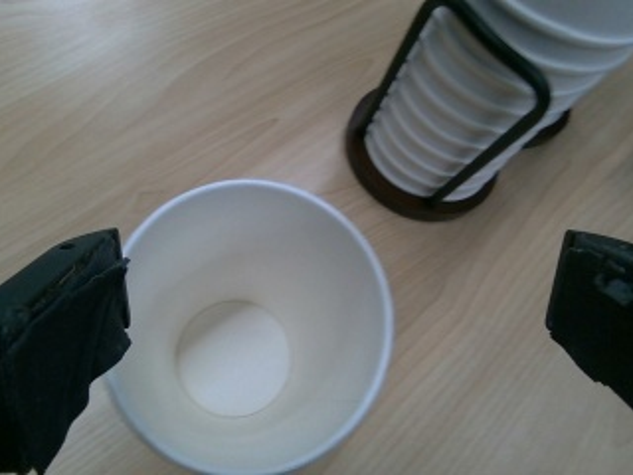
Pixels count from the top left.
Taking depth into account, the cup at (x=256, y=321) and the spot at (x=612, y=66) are twenty centimetres apart.
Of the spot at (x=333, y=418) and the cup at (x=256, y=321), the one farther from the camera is the cup at (x=256, y=321).
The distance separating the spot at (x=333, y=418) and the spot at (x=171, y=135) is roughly twenty-one centimetres.
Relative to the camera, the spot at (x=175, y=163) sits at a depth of twenty-six centimetres.
